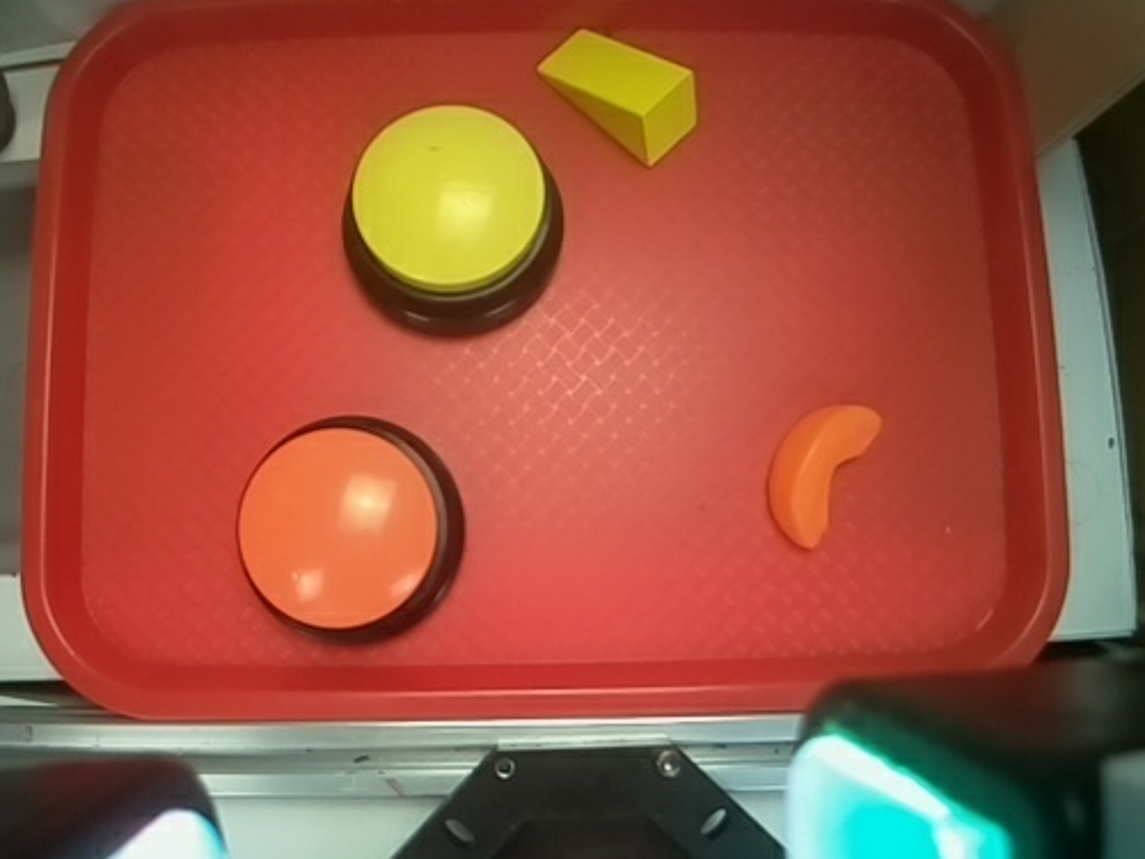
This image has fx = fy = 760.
### Let's figure out how wide the small yellow wedge block is.
The small yellow wedge block: about 3.4 cm.

### Let's figure out how wide the orange button at pixel (342, 525) is.
The orange button at pixel (342, 525): about 7.8 cm.

### Estimate the true distance between the yellow button at pixel (452, 202) and the orange button at pixel (342, 525).
Around 12.3 cm.

### If I'm looking through this camera, how far away is the orange button at pixel (342, 525)?
The depth is 26.6 cm.

### Camera distance of the cafeteria tray?
It's 30.2 cm away.

